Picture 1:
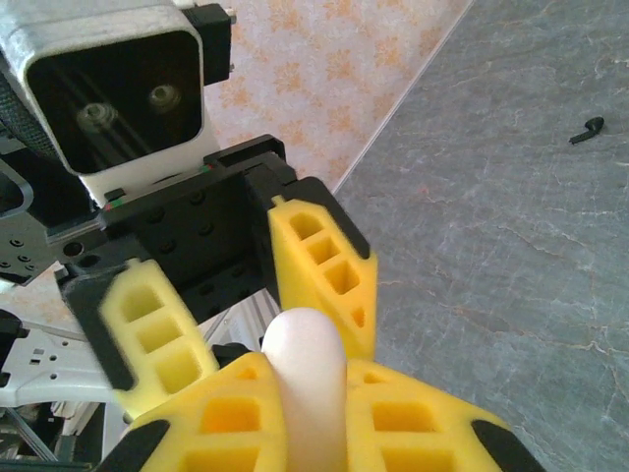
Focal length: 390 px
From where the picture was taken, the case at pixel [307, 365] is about 3.3 inches away.
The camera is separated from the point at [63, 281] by 5.3 inches.
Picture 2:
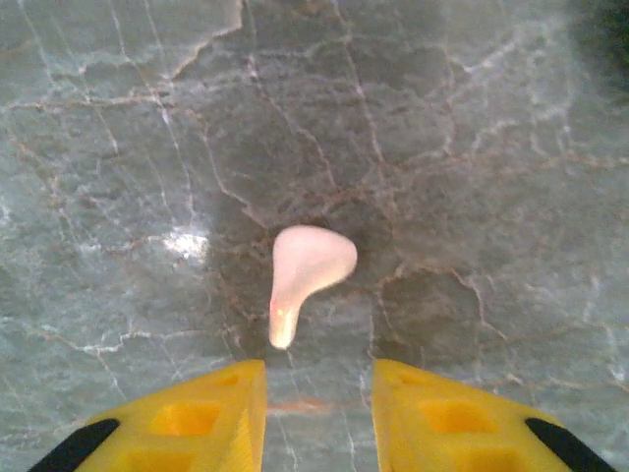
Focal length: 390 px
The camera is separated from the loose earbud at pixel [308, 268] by 3.1 inches.
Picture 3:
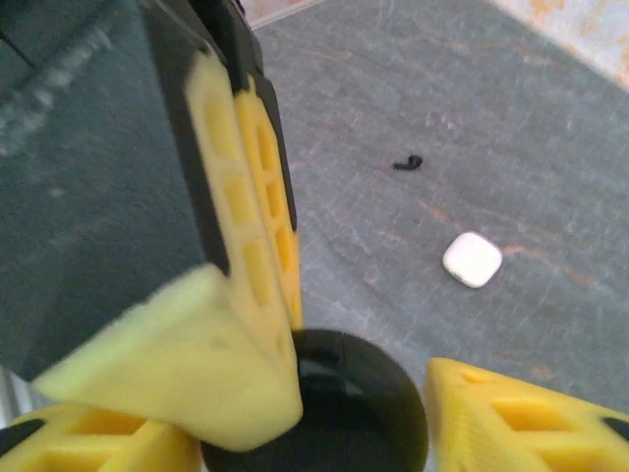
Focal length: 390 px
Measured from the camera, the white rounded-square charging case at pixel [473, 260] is 13.6 inches away.
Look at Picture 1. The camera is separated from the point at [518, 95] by 18.3 inches.
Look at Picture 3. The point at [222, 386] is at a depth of 2.5 inches.
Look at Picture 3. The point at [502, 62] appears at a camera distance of 19.6 inches.
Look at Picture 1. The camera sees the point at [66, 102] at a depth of 4.2 inches.
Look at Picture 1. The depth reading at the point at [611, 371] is 11.5 inches.
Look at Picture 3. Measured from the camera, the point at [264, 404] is 2.6 inches away.
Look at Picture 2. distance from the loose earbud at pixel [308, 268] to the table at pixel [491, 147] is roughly 1.7 inches
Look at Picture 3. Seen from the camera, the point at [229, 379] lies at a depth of 2.4 inches.
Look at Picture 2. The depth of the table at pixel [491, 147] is 2.8 inches.
